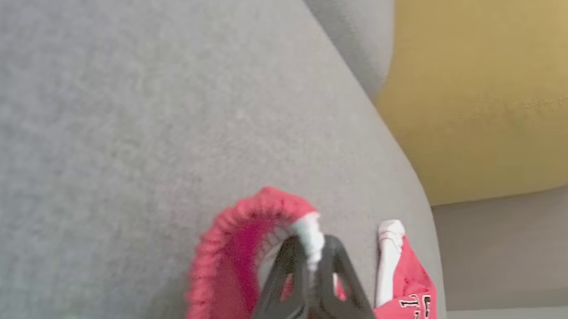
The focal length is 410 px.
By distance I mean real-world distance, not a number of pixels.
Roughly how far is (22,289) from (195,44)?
0.12 m

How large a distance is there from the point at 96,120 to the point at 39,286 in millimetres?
50

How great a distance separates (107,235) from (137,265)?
0.043ft

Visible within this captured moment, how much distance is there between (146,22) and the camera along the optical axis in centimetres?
15.8

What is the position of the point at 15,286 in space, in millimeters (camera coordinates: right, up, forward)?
(-60, -28, 91)

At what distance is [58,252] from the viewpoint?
10.2cm

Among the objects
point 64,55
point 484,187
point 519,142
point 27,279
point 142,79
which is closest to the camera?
point 27,279

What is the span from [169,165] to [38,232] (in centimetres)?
5.3

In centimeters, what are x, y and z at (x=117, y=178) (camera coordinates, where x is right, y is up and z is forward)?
(-4.9, -0.6, 12.5)

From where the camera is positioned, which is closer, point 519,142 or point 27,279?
point 27,279

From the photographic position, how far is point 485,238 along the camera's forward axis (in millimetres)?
669

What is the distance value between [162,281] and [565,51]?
0.55 meters

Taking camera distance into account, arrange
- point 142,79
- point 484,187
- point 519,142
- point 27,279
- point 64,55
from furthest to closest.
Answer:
point 484,187 → point 519,142 → point 142,79 → point 64,55 → point 27,279

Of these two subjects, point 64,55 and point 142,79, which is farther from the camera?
point 142,79

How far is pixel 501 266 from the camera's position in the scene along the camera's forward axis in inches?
25.25

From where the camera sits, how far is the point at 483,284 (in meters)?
0.65

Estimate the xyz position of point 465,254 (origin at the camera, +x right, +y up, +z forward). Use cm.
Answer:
(31.6, -16.3, 67.6)

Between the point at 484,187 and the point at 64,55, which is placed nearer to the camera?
the point at 64,55

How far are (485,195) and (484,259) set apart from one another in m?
0.11

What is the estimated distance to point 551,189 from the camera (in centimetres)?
64.0

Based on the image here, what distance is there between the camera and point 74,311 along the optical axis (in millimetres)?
101

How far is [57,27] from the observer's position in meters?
0.12

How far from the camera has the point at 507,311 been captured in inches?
29.47
